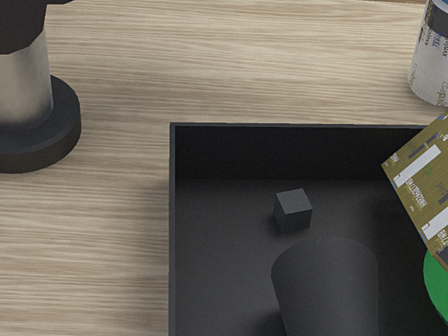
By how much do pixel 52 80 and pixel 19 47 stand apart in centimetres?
15.1

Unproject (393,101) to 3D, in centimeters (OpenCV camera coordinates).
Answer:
(18.8, -7.3, 102.0)

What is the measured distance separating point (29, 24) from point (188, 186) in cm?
22.6

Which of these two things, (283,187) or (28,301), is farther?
(283,187)

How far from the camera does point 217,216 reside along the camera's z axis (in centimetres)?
88.3

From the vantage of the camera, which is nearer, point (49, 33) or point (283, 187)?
point (283, 187)

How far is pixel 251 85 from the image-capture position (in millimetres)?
1027

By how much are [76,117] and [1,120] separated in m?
0.076

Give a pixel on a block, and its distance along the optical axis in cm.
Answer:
(292,210), 85.7 cm

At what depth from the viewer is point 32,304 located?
2.641 ft

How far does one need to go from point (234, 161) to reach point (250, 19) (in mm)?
274

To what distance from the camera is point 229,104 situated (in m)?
1.003

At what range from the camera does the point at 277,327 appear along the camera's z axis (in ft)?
2.615

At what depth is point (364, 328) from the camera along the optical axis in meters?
0.711

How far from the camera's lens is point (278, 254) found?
2.803 feet

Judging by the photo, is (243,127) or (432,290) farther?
(243,127)

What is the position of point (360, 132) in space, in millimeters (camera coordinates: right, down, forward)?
(131, -34, 880)

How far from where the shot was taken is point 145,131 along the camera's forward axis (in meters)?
0.966
